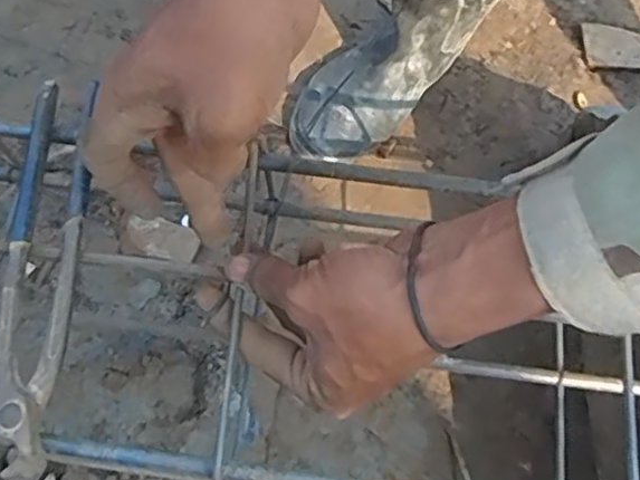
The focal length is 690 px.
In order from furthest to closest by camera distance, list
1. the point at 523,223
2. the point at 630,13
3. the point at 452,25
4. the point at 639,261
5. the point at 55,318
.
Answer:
the point at 630,13, the point at 452,25, the point at 55,318, the point at 523,223, the point at 639,261

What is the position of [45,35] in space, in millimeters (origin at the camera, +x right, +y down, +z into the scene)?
(-329, -245, 785)

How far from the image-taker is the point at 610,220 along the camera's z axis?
258mm

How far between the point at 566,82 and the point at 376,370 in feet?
2.043

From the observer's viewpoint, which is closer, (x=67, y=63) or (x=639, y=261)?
(x=639, y=261)

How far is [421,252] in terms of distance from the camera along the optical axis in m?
0.313

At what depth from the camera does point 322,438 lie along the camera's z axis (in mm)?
636

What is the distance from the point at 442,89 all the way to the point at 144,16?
14.81 inches

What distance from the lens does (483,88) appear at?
0.825 m

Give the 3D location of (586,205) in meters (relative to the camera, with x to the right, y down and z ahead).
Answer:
(0.098, -0.013, 0.266)

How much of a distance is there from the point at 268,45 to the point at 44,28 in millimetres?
628

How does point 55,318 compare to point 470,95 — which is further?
point 470,95

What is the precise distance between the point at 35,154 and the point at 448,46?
47.8 cm

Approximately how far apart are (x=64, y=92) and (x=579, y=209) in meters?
0.659

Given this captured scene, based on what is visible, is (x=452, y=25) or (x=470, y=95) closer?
(x=452, y=25)

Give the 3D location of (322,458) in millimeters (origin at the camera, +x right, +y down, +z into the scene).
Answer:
(0, 190, 627)

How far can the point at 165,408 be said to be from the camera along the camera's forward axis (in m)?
0.645

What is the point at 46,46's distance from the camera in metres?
0.781

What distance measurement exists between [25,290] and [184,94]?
16.8cm

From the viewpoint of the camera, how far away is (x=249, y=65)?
0.869 ft

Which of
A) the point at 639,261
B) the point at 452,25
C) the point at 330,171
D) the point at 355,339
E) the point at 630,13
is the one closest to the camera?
the point at 639,261

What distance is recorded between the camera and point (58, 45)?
78.6 cm

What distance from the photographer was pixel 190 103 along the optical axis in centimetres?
26.9
